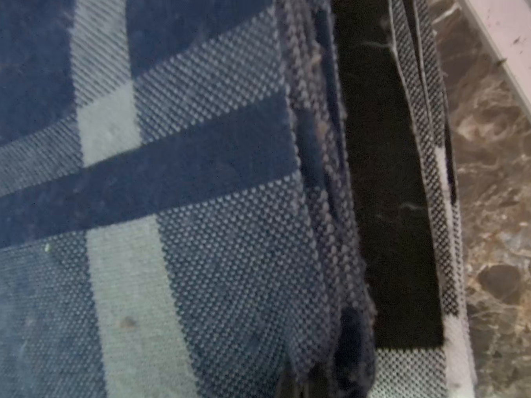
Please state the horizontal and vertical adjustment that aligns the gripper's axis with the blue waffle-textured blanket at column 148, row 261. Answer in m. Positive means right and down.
[-0.051, -0.038]
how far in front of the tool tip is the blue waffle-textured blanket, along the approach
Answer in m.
0.011
